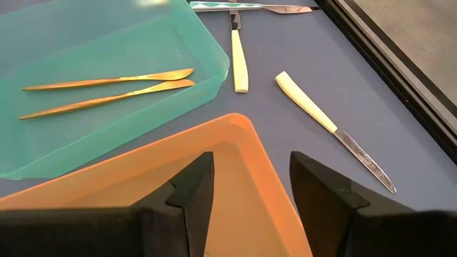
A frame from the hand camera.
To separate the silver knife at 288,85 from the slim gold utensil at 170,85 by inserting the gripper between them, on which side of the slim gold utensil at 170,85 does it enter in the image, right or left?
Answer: right
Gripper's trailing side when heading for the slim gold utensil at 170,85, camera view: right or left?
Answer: right
